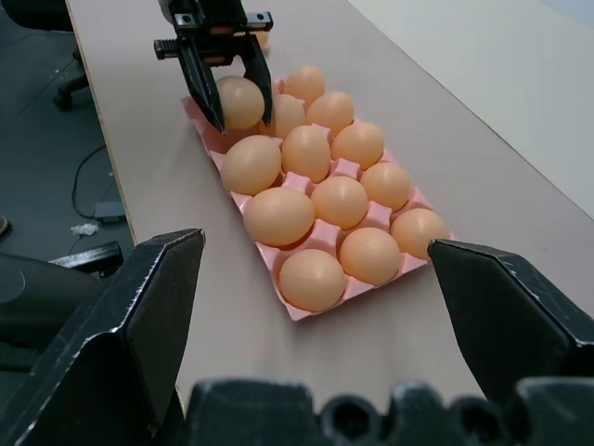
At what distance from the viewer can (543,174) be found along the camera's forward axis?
366 millimetres

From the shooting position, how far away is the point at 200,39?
28.0cm

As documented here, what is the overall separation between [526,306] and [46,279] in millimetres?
485

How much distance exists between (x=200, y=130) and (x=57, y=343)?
10.88 inches

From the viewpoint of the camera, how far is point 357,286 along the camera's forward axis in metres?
0.238

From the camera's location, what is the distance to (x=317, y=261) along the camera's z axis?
0.760 ft

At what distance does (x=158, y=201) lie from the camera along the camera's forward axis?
298mm

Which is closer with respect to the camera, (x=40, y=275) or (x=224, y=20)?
(x=224, y=20)

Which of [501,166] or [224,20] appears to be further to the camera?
[501,166]

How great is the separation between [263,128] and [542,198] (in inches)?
10.60

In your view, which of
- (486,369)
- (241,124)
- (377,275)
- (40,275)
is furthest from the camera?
(40,275)

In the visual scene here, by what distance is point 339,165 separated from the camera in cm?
29.4

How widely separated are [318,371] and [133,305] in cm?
19.2

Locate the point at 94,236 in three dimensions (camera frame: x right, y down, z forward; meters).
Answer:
(-0.651, 0.046, 1.203)

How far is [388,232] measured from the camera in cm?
27.4

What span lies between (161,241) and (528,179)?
15.20 inches

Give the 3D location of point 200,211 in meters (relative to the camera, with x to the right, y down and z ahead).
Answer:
(-0.074, -0.009, 0.297)

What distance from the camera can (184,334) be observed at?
8.5 centimetres

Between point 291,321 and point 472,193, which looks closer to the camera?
point 291,321

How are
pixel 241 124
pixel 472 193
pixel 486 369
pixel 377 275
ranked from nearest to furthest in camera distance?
pixel 486 369 → pixel 377 275 → pixel 241 124 → pixel 472 193

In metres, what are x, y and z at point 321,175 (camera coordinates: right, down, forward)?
(0.023, -0.037, 0.292)

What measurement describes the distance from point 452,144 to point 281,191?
226 mm

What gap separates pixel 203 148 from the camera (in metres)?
0.340
